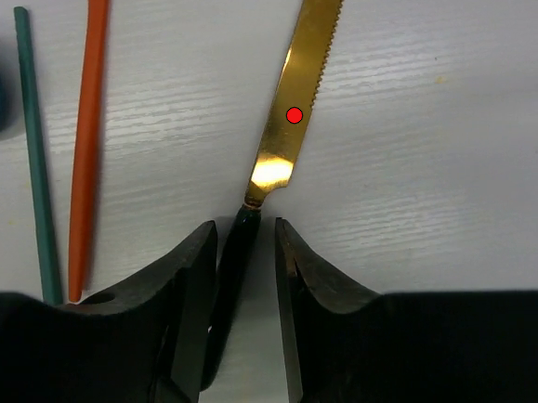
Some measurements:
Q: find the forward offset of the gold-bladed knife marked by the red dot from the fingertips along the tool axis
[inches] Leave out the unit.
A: 1.2
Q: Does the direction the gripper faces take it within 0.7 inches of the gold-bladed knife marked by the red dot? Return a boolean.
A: False
